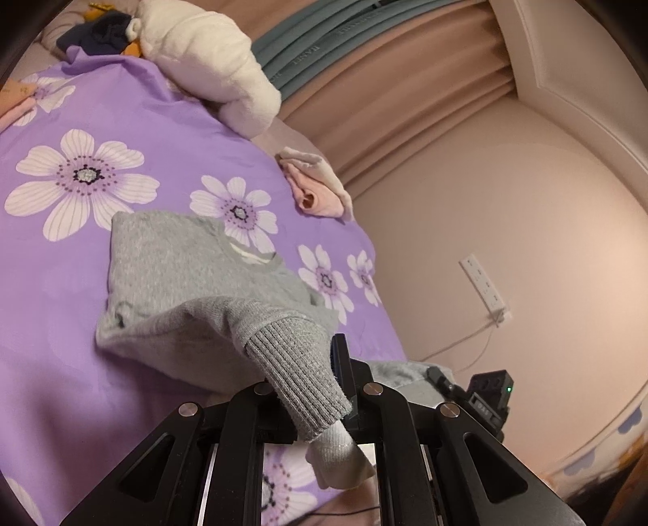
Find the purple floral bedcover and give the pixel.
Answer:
(101,121)

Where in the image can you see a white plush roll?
(211, 61)

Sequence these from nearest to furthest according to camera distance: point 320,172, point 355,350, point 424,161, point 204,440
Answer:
point 204,440 → point 355,350 → point 320,172 → point 424,161

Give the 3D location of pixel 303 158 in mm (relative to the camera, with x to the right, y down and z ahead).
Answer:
(-59, -366, 707)

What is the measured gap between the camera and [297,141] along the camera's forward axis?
3.571 feet

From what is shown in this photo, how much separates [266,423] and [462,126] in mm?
2040

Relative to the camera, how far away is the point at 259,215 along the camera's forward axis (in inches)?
21.96

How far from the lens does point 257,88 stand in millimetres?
431

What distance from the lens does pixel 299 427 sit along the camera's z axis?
7.0 centimetres

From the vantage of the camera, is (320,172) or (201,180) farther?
(320,172)

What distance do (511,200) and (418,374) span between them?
4.411ft

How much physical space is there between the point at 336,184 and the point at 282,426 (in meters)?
0.754

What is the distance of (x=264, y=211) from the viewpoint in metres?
0.580

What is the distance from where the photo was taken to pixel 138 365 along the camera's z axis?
17.7 centimetres

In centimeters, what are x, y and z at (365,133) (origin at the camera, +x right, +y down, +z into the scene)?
(27.2, -91.0, 138.6)

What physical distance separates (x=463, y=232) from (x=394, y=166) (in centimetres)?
73.3

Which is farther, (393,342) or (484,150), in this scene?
(484,150)

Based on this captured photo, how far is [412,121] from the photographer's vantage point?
4.472 ft

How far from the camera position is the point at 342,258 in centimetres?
84.8
